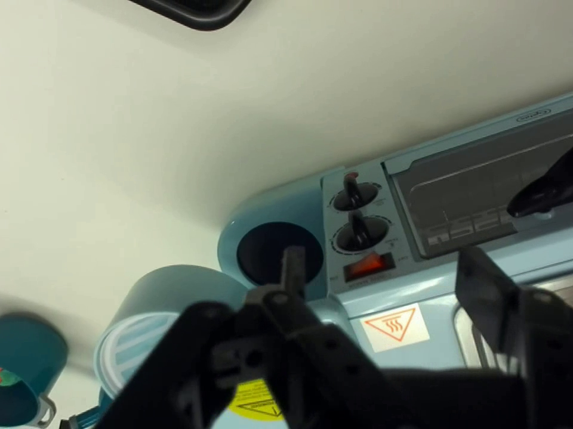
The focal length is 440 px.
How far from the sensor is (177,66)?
0.387 m

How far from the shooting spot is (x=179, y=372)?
94mm

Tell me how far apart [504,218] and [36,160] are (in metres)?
0.423

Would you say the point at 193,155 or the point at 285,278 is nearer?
the point at 285,278

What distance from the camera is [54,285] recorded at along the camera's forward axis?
1.715ft

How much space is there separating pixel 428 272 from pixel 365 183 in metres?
0.126

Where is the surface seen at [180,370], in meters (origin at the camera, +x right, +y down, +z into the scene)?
(-0.023, 0.034, 0.095)

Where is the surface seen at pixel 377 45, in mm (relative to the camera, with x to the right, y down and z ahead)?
(77, -143, 368)

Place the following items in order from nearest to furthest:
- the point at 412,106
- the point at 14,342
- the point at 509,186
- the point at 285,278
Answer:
the point at 285,278 < the point at 509,186 < the point at 412,106 < the point at 14,342

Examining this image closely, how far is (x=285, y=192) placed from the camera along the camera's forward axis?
1.337 ft

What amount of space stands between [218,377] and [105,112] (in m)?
0.361

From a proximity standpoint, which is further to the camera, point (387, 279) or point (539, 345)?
point (387, 279)

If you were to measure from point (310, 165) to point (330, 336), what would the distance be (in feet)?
1.102

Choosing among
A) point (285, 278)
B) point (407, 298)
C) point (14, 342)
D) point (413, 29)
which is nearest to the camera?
point (285, 278)

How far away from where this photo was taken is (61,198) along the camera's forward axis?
0.462m

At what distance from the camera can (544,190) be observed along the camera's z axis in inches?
9.22

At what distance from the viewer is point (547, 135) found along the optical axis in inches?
12.78

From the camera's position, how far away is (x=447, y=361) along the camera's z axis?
26.3 centimetres

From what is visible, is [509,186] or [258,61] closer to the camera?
[509,186]

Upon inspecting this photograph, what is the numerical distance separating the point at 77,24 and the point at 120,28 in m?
0.036

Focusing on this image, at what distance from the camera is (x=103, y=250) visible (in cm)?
49.3

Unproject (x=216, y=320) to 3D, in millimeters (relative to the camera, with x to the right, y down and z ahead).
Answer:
(-18, 27, 113)

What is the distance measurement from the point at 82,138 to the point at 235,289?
0.766 ft
